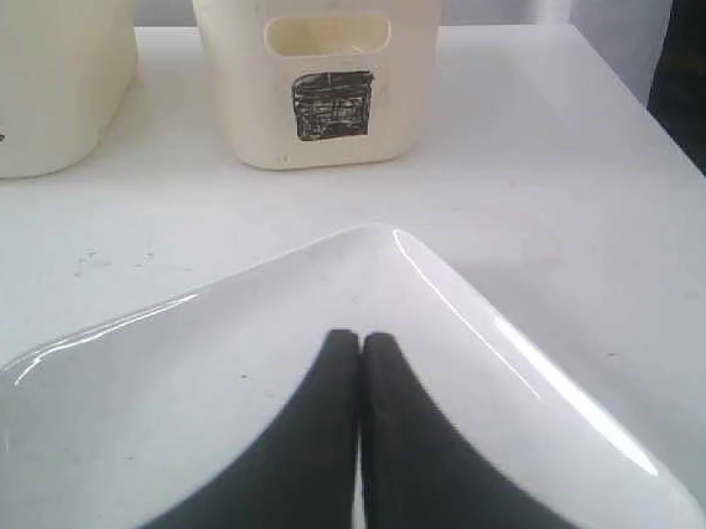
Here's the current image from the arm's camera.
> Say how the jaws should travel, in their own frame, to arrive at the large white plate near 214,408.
Go 6.9 cm to the left, 12.5 cm down and 15.0 cm forward.
